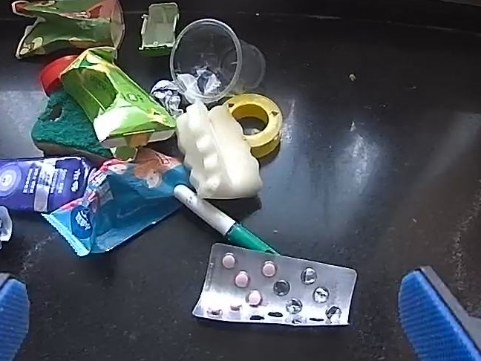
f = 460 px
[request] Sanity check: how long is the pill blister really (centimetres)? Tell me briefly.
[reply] I'd say 11.4 cm.
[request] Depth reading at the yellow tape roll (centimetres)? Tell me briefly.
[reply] Depth: 39.9 cm.
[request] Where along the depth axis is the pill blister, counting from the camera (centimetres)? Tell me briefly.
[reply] Somewhere near 32.4 cm.
